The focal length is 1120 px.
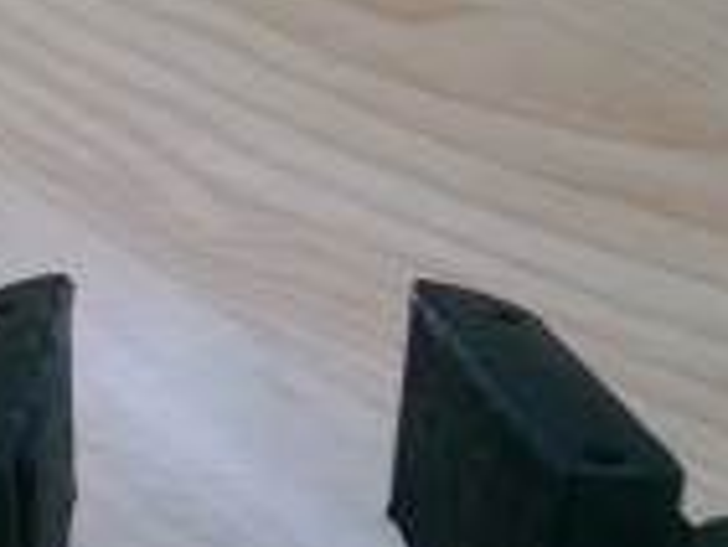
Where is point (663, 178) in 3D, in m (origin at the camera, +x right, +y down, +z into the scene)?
(0.046, -0.015, 0.190)

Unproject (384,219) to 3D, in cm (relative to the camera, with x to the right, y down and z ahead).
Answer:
(0.2, -0.8, 17.5)

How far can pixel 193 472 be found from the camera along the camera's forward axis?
0.467ft

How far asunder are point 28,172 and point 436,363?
94mm

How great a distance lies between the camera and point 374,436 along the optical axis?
0.151 metres

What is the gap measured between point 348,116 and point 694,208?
55 millimetres

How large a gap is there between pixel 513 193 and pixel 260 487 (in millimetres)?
66

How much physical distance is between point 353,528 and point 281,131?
70 mm

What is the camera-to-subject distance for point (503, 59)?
20.2 centimetres

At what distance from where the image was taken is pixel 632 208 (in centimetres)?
18.5

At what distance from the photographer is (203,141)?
0.588ft

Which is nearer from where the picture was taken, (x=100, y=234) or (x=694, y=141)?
(x=100, y=234)

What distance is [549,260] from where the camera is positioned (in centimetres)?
17.5

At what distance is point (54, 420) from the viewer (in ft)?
0.295

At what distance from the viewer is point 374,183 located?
0.589 ft

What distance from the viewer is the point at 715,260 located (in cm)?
18.0

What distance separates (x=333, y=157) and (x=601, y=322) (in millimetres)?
48

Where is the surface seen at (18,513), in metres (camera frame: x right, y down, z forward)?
(-0.023, 0.016, 0.073)

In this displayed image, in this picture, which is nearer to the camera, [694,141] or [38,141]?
[38,141]
